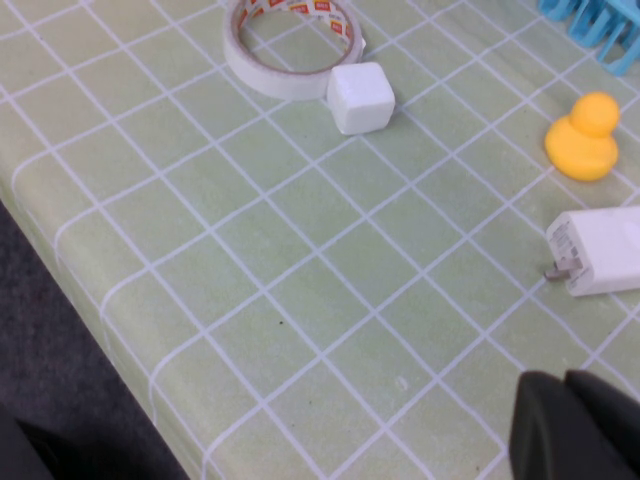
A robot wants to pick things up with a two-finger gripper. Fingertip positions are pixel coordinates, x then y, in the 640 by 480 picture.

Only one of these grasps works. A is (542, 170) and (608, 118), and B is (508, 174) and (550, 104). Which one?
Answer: A

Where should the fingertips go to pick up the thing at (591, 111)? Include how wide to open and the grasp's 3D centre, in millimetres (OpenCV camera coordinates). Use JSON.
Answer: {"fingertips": [[564, 103], [618, 190]], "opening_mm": 76, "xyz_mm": [186, -69, 408]}

